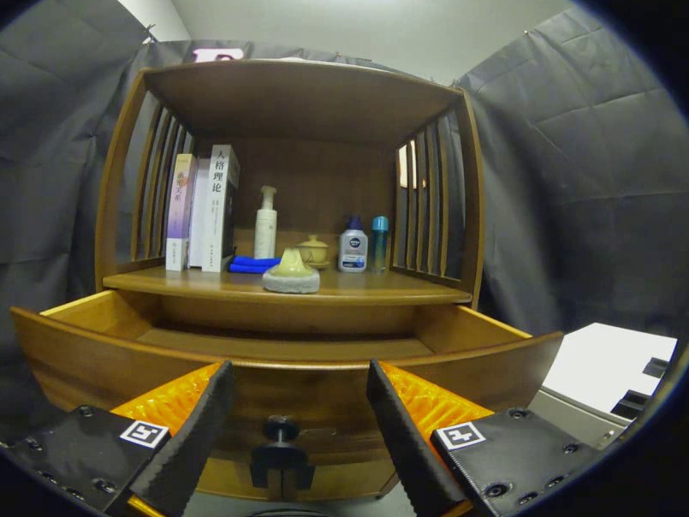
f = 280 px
(1) Does pixel 245,50 lie farther from the camera than pixel 255,126? True or false?
Solution: True.
(2) Which is nearer to us in this shot, pixel 317,189 or pixel 155,228?
Solution: Pixel 155,228.
(3) Depth of pixel 370,246 from the viewer?
Solution: 25.9 inches.
(4) So how far away from us is pixel 305,274 in this picture?
Solution: 13.8 inches.
(5) Pixel 397,124 — depth?
Solution: 21.1 inches.
(6) Straight-line distance, pixel 245,50 to pixel 255,126?
Solution: 49.3 inches.
(7) Find the distance between pixel 305,274 and pixel 317,189.
Solution: 15.5 inches.
